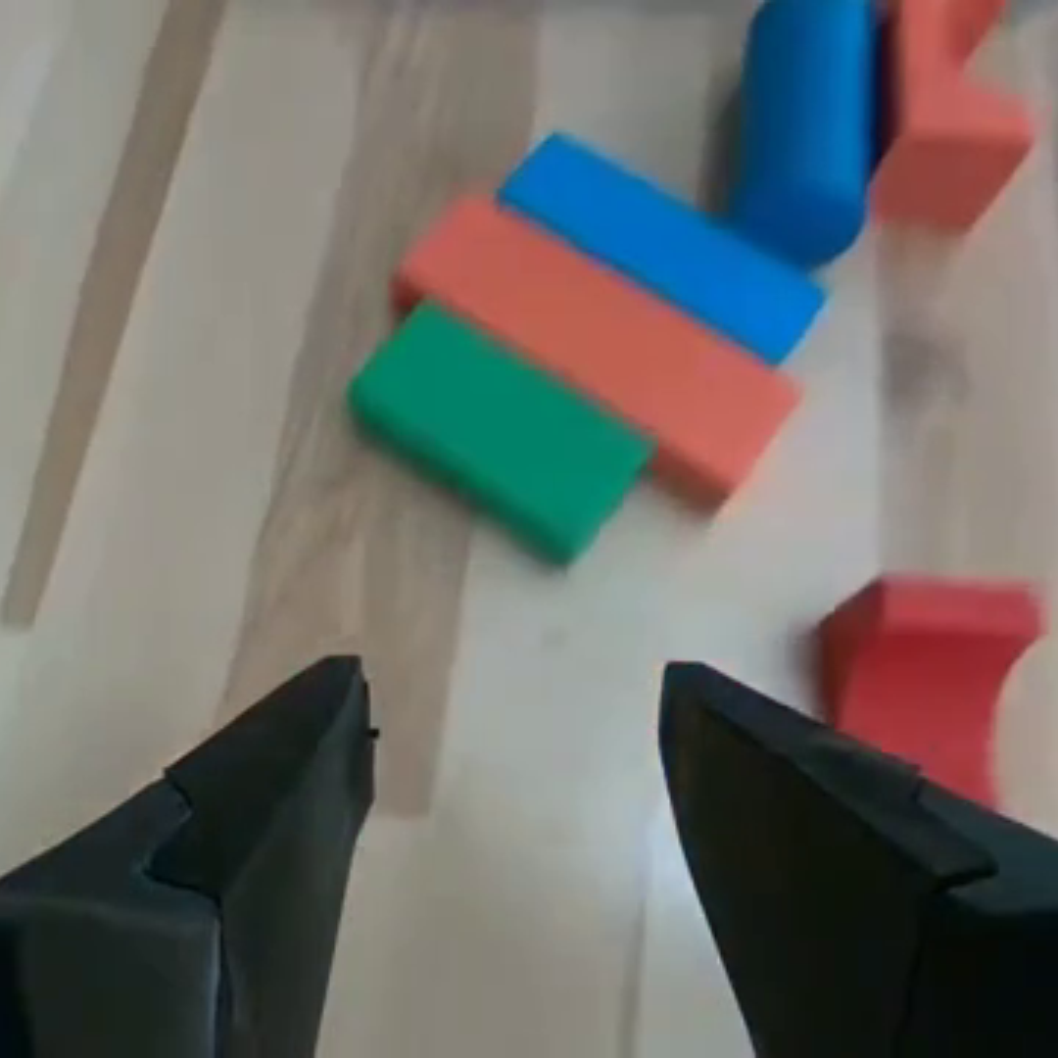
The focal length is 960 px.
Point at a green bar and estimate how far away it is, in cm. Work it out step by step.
Pixel: (498, 436)
Edges: (376, 347), (613, 511)
Apparent size = √((613 - 376)² + (511 - 347)²) = 288 px
Actual size ≈ 6.2 cm
Depth = focal length · actual size / apparent size = 960 · 6.2 / 288 = 20.7 cm
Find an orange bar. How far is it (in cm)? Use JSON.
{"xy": [603, 333], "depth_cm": 20.7}
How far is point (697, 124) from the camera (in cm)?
24.3
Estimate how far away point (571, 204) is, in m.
0.22
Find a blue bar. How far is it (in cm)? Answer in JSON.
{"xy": [665, 242], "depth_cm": 21.4}
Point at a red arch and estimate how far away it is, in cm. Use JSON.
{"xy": [930, 674], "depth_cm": 17.3}
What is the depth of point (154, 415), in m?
0.22
